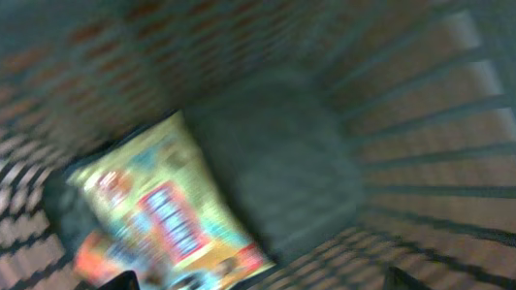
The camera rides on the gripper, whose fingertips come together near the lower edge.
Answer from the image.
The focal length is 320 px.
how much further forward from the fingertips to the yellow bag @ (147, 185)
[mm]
239
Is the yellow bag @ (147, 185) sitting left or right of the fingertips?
left
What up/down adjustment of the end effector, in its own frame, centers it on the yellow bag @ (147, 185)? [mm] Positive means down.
93
